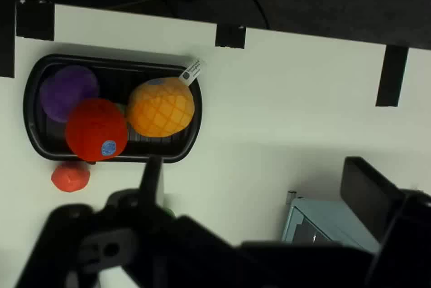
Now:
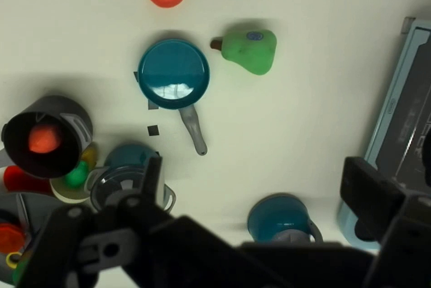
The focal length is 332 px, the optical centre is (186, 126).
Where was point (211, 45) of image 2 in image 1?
hidden
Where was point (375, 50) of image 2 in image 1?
[266, 217]
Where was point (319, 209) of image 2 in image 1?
out of view
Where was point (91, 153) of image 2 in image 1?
out of view
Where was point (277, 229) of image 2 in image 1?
out of view
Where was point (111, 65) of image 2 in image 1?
[13, 241]
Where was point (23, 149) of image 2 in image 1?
out of view
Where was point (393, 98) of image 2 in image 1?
hidden
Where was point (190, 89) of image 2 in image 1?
hidden
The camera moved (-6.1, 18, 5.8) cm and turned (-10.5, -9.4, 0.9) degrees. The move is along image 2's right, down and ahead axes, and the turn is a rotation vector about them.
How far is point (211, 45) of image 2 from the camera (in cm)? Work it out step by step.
Same point in image 1: hidden, so can't triangulate
Depth ≈ 52.4 cm
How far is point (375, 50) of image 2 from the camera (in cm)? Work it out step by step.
Same point in image 1: (266, 217)
Lens distortion: small
With the camera's turn undone = (266, 217) rotated by (10.5, 9.4, -0.9) degrees = (324, 155)
Shift in y = 155 − 50 = 105 px
Pixels from centre = 155 − 126 = 29 px
Depth = (focal length × move down − pixels from centre × move ahead) / shift = (332 × 18 − 29 × 5.8) / 105 = (5976 − 168.2) / 105 = 5807.8 / 105 = 55.3 cm
